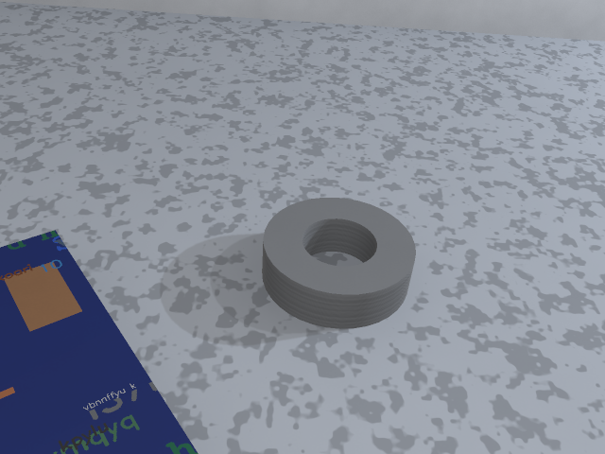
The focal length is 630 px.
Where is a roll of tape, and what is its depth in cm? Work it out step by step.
Position in the image: (331, 285)
Edge pixels: (263, 250), (410, 275)
Size in the image = √((410 - 263)² + (275 - 250)²) = 149 px
Physical size ≈ 6.1 cm
Depth = focal length · physical size / size in the image = 630 · 6.1 / 149 = 25.8 cm
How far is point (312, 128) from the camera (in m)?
0.382
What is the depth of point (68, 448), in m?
0.184
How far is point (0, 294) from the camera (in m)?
0.231
